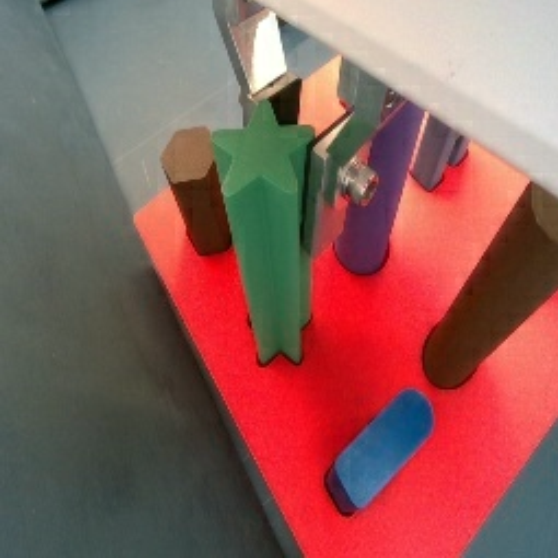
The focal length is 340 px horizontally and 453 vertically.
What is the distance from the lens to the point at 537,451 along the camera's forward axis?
205 mm

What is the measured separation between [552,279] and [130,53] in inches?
16.57

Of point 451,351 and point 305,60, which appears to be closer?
point 451,351

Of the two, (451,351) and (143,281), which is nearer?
(451,351)

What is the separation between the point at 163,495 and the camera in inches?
6.61

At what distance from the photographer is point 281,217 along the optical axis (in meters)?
0.111

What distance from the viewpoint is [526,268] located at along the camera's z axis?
10.4 centimetres

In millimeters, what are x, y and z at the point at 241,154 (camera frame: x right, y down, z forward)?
(-12, -30, 112)

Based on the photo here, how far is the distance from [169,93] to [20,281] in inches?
8.83

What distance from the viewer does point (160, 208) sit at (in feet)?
0.767

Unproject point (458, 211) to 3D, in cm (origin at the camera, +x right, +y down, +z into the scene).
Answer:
(11.4, -3.2, 21.9)

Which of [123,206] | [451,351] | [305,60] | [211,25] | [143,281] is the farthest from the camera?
[211,25]

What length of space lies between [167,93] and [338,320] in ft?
0.891

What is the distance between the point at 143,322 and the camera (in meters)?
0.226

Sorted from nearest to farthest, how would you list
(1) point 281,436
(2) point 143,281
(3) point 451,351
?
1. (3) point 451,351
2. (1) point 281,436
3. (2) point 143,281

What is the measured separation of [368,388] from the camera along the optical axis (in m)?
0.181

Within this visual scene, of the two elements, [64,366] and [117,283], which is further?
[117,283]

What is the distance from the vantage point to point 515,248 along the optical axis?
0.104 meters

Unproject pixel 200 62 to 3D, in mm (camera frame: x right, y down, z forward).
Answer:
(-85, -176, 368)

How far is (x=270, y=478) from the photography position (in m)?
0.167

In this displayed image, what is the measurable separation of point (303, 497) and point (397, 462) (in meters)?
0.060

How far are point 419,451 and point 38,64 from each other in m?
0.411
